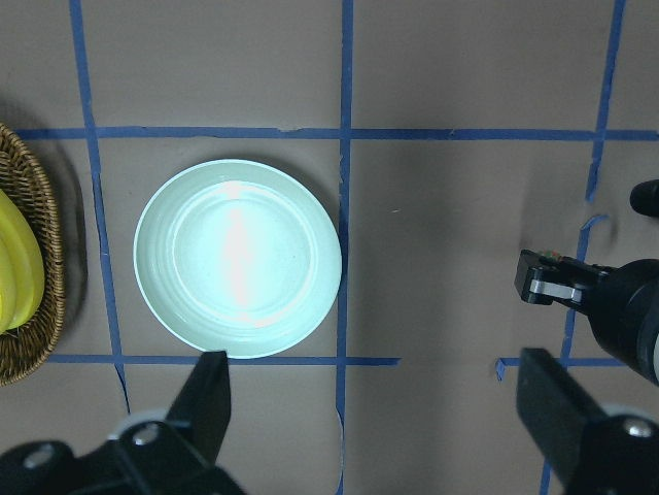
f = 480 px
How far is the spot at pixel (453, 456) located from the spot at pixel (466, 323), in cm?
16.5 centimetres
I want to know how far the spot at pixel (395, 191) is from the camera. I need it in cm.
Around 46.4 centimetres.
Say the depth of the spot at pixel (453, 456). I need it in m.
The camera is 0.548 metres from the spot at pixel (453, 456).
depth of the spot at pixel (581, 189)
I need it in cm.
About 46.4 centimetres.
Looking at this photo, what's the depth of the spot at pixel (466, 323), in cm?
That's 50.2 centimetres.
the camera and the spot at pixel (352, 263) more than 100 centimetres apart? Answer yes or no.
No.
